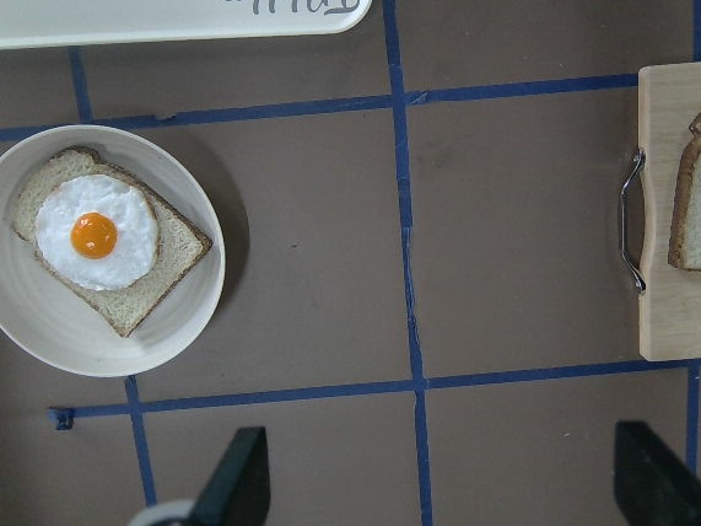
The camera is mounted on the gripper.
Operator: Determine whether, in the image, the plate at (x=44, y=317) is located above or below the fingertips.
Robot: Above
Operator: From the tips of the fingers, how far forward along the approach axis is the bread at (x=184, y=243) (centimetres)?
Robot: 29.0 centimetres
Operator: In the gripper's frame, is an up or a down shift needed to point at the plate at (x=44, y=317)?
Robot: Down
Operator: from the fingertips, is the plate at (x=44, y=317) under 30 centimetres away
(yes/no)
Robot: No
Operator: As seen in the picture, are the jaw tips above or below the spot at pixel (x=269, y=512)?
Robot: Above
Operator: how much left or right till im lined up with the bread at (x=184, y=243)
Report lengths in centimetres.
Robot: Left 17.8 centimetres
